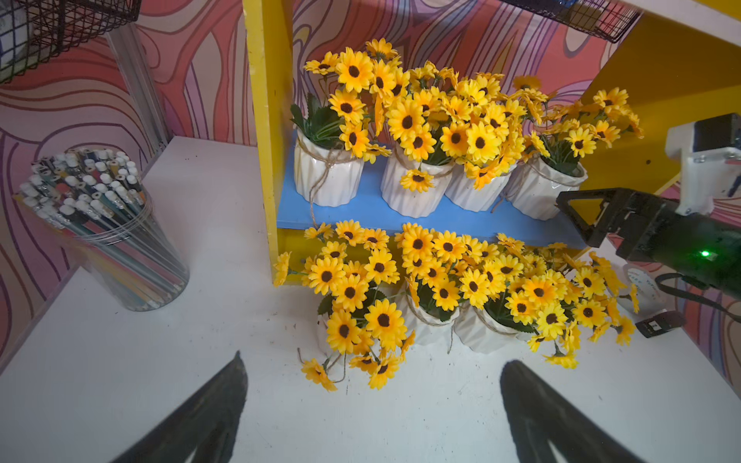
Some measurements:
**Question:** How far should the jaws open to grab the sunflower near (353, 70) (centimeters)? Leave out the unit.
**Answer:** 3.3

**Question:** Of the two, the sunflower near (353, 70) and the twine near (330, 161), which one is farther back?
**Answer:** twine

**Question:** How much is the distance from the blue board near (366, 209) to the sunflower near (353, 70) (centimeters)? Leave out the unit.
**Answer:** 16.4

